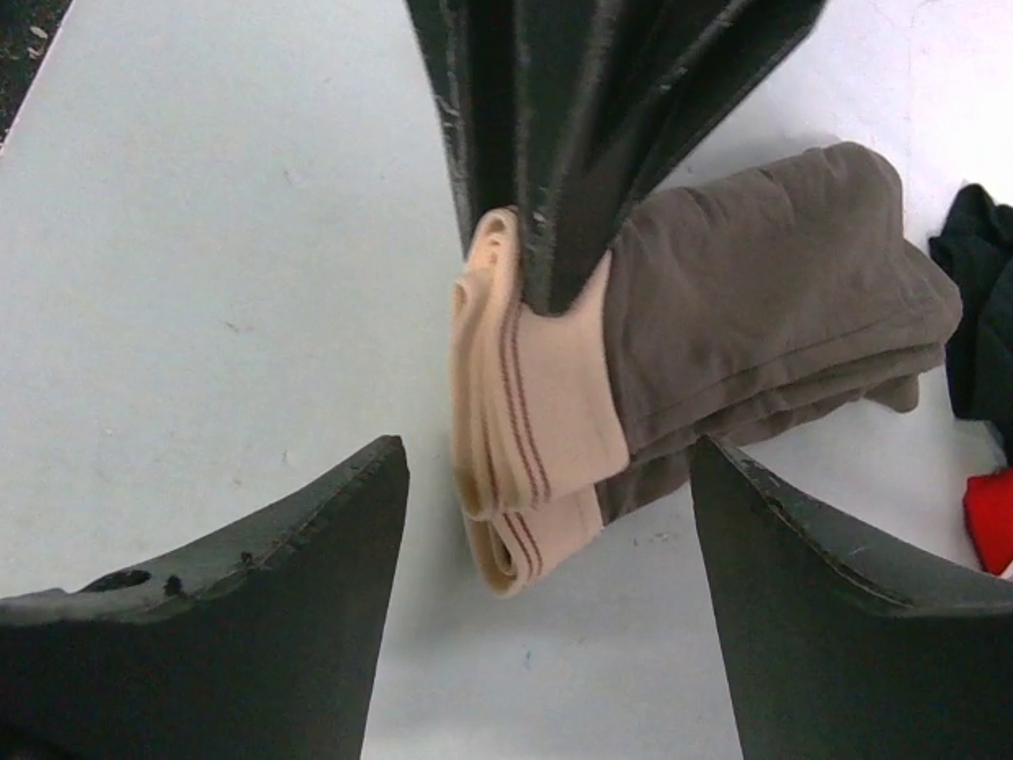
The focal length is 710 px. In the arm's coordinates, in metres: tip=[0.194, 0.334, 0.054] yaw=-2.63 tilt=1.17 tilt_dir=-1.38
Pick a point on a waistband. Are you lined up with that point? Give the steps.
Waistband: pixel (528, 409)
Going straight down, the gripper lands at: (547, 451)
Offset right in the picture ≈ -0.007 m
Offset up in the picture ≈ 0.008 m
Picture right, in the arm's axes = (cos(yaw), sin(yaw)) = (cos(-2.63), sin(-2.63)) = (-0.872, -0.490)
Picture up, in the arm's axes = (-sin(yaw), cos(yaw)) = (0.490, -0.872)
Move = offset right × picture right + offset up × picture up = -0.007 × (-0.872, -0.490) + 0.008 × (0.490, -0.872) = (0.010, -0.004) m
Target = tip + move = (0.194, 0.334) + (0.010, -0.004) = (0.204, 0.330) m
Distance to move = √(0.010² + (-0.004)²) = 0.011 m
Lined up (within 0.02 m)? 0.011 < 0.02, so yes
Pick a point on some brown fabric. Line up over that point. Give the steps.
Brown fabric: pixel (775, 296)
Going straight down, the gripper lands at: (547, 451)
Offset right in the picture ≈ 0.100 m
Offset up in the picture ≈ 0.054 m
Picture right, in the arm's axes = (cos(yaw), sin(yaw)) = (cos(-2.63), sin(-2.63)) = (-0.872, -0.490)
Picture up, in the arm's axes = (-sin(yaw), cos(yaw)) = (0.490, -0.872)
Move = offset right × picture right + offset up × picture up = 0.100 × (-0.872, -0.490) + 0.054 × (0.490, -0.872) = (-0.061, -0.096) m
Target = tip + move = (0.194, 0.334) + (-0.061, -0.096) = (0.133, 0.238) m
Distance to move = √((-0.061)² + (-0.096)²) = 0.114 m
Already lined up (within 0.02 m)? 0.114 ≥ 0.02, so no
